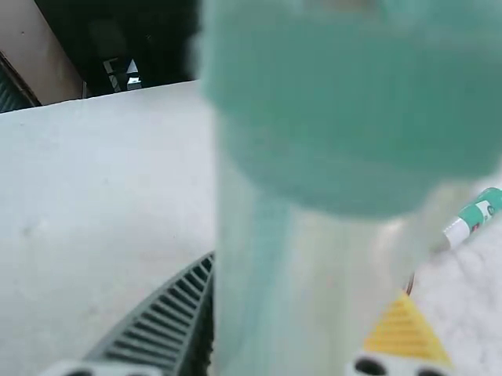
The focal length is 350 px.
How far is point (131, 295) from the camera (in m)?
0.254
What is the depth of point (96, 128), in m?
0.402
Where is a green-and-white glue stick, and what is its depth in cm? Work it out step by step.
Location: (487, 204)
Opposite edges: (464, 208), (480, 226)
Size in the image = sqrt((480 - 464)**2 + (226 - 208)**2) = 24 px
Real size ~ 1.7 cm
Distance from the camera = focal length * real size / size in the image = 350 * 1.7 / 24 = 24.8 cm
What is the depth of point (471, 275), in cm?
24.4
